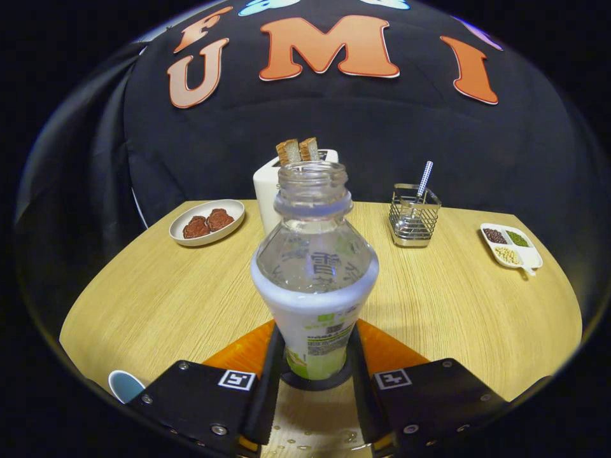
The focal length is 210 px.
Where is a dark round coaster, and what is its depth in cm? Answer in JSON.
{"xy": [312, 385], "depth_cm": 14.4}
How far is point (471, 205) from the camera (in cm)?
47.8
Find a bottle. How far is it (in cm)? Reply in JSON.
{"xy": [315, 261], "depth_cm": 7.8}
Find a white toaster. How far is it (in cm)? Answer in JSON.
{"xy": [264, 179], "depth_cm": 25.3}
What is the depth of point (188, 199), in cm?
71.8
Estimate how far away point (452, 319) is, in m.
0.215
